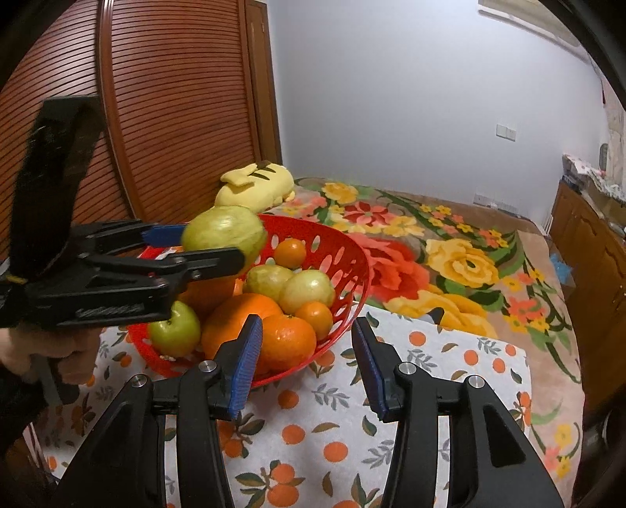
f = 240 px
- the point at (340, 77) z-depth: 1.509 m
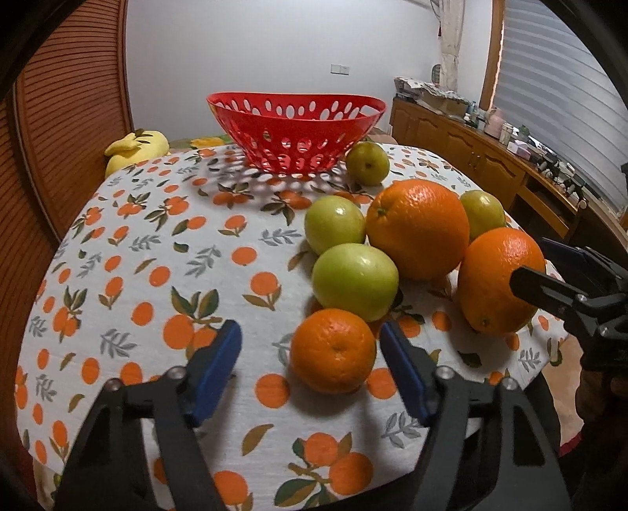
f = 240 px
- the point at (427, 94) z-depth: 1.458 m
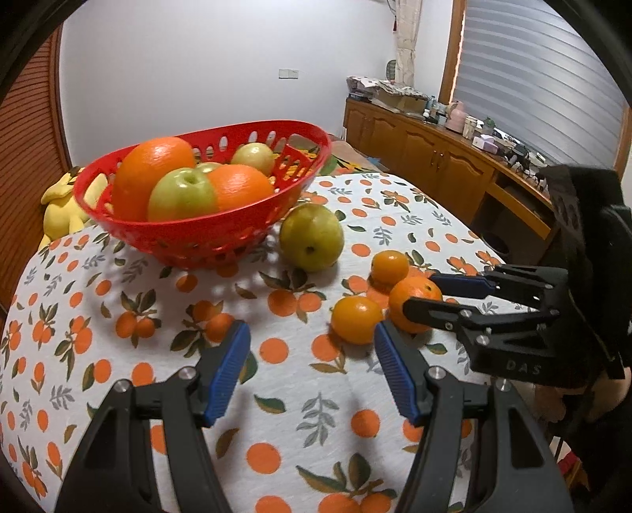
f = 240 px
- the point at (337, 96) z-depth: 1.892 m
